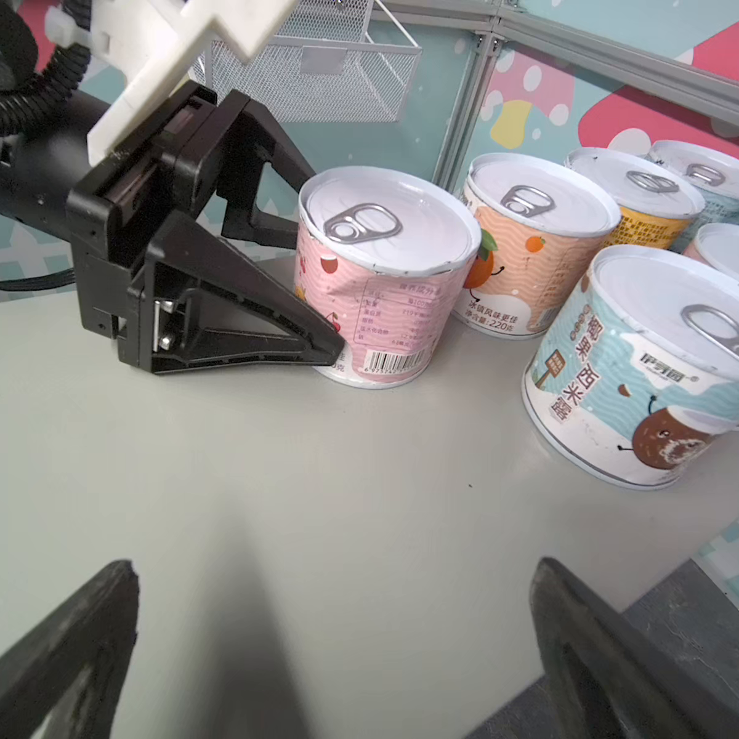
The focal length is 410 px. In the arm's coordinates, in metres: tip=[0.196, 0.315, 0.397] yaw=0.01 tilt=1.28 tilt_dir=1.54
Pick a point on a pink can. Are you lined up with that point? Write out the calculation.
Pink can: at (382, 274)
Spot straight below the gripper: (308, 640)
Offset right in the image ≈ 0.017 m
Offset up in the image ≈ 0.095 m
Image right, in the arm's axes = (cos(yaw), sin(yaw)) = (cos(0.01), sin(0.01)) = (1.000, 0.010)
Image up, in the arm's axes = (-sin(yaw), cos(yaw)) = (-0.010, 1.000)
Move = offset right × image right + offset up × image up = 0.017 × (1.000, 0.010) + 0.095 × (-0.010, 1.000) = (0.016, 0.095) m
Target = tip + move = (0.196, 0.315) + (0.016, 0.095) = (0.212, 0.410) m
Distance to move = √(0.016² + 0.095²) = 0.096 m
Lined up (within 0.02 m)? 0.096 ≥ 0.02, so no
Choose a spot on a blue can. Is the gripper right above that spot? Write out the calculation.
Blue can: at (661, 365)
Spot straight below the gripper: (308, 640)
Offset right in the image ≈ 0.110 m
Offset up in the image ≈ 0.064 m
Image right, in the arm's axes = (cos(yaw), sin(yaw)) = (cos(0.01), sin(0.01)) = (1.000, 0.010)
Image up, in the arm's axes = (-sin(yaw), cos(yaw)) = (-0.010, 1.000)
Move = offset right × image right + offset up × image up = 0.110 × (1.000, 0.010) + 0.064 × (-0.010, 1.000) = (0.109, 0.065) m
Target = tip + move = (0.196, 0.315) + (0.109, 0.065) = (0.305, 0.380) m
Distance to move = √(0.109² + 0.065²) = 0.127 m
Lined up (within 0.02 m)? 0.127 ≥ 0.02, so no
